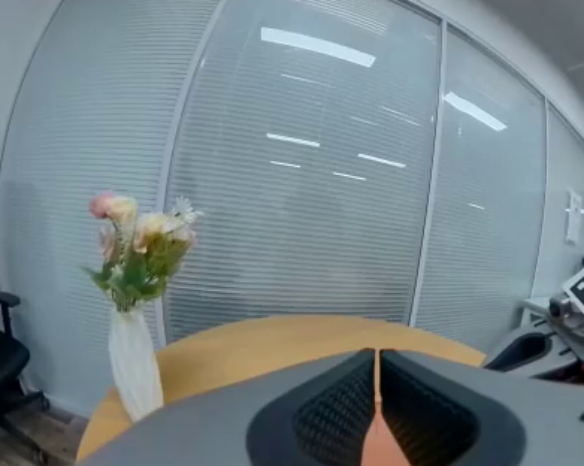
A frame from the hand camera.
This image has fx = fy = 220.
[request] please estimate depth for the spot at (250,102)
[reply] 85.1cm
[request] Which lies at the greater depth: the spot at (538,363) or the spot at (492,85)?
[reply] the spot at (492,85)
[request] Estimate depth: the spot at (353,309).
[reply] 92.3cm
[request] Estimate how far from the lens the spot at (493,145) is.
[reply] 89.3cm
